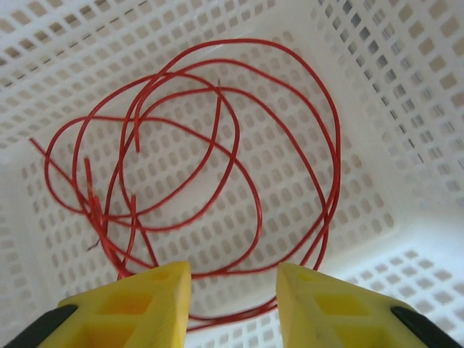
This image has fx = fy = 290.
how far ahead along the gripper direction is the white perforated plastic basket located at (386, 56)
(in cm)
around 11.2 cm
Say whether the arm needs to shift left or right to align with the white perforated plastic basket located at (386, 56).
right
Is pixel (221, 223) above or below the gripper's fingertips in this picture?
above
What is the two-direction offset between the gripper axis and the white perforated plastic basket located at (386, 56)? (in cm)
right 8.9 cm and up 5.9 cm
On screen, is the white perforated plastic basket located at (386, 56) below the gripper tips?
no
